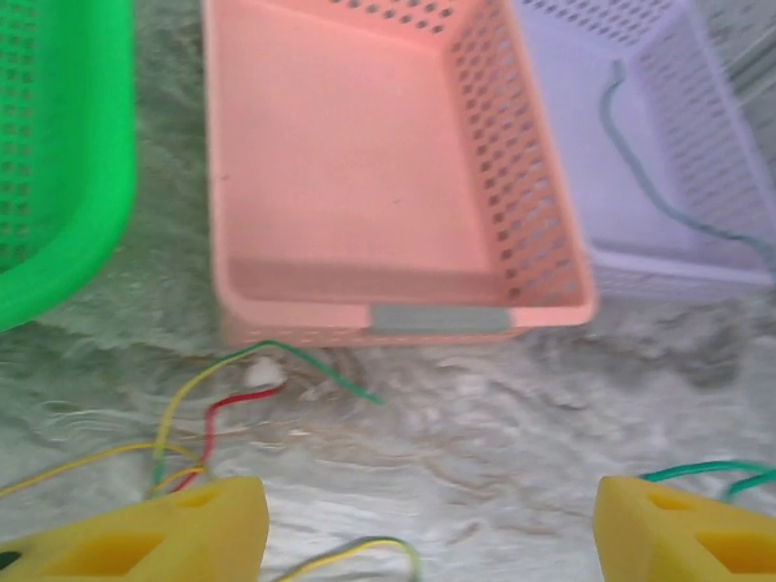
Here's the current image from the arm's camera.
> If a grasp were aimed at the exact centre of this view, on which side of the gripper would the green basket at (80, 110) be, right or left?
Left
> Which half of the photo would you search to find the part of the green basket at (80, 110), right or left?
Left
